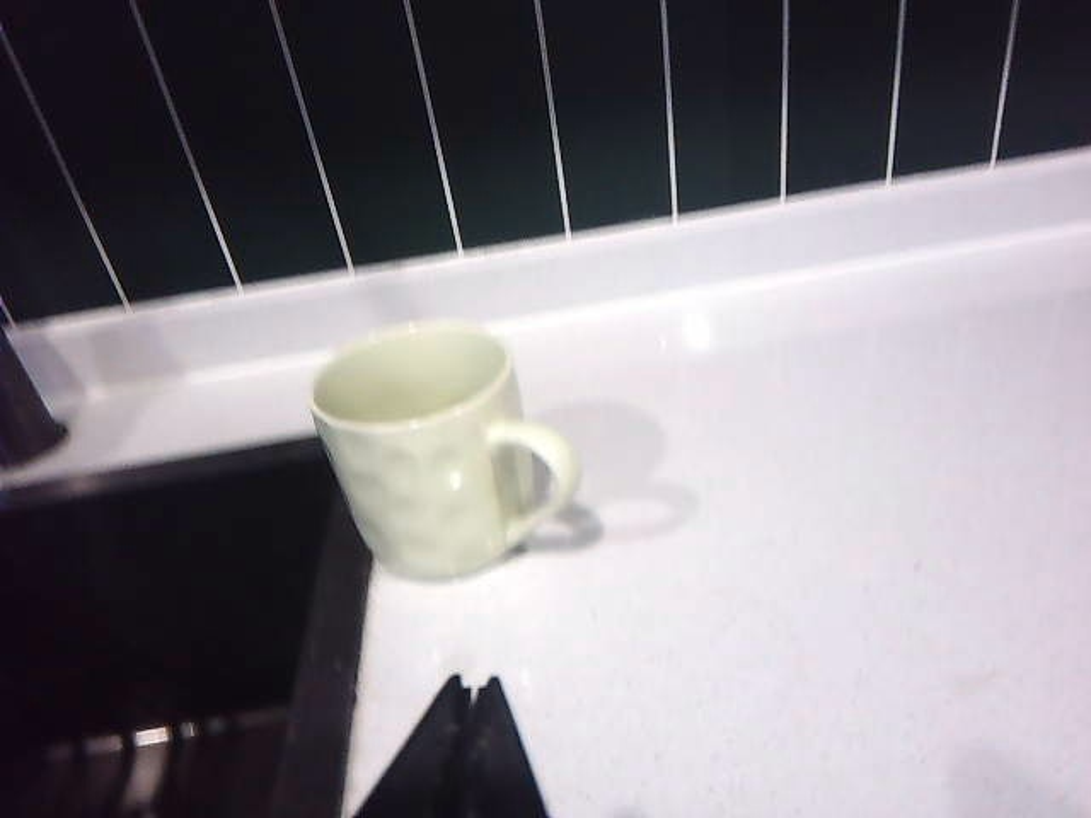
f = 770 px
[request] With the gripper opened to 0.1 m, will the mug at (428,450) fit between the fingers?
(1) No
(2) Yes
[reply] 2
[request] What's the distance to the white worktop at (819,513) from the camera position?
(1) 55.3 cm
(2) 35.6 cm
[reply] 2
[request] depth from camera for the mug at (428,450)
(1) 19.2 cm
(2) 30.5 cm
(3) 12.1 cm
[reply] 2
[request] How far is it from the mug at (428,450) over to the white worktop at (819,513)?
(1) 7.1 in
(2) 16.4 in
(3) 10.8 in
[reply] 1
